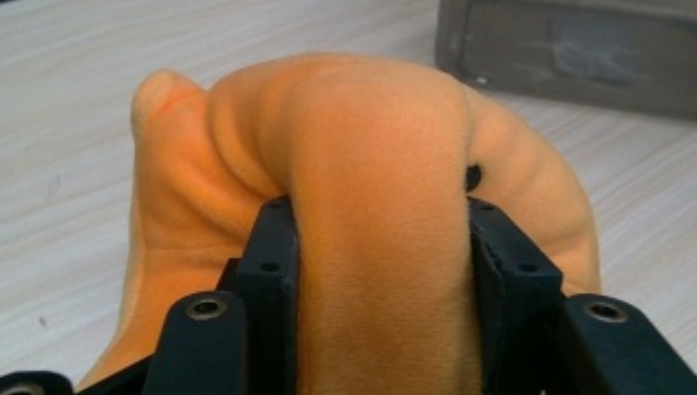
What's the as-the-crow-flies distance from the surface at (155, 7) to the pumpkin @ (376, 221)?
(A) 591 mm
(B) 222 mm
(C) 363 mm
C
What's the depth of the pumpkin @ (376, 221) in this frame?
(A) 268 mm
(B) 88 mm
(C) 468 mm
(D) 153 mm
B
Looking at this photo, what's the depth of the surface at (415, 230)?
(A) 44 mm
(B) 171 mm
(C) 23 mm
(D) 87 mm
D
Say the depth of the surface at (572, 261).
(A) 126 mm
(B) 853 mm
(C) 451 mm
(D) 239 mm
A
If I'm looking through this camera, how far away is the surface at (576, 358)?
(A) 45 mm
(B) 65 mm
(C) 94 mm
B
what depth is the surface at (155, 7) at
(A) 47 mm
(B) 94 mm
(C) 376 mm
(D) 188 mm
C
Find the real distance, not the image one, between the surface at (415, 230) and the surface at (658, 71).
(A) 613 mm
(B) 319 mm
B
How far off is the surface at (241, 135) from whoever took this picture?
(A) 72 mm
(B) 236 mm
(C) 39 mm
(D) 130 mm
D
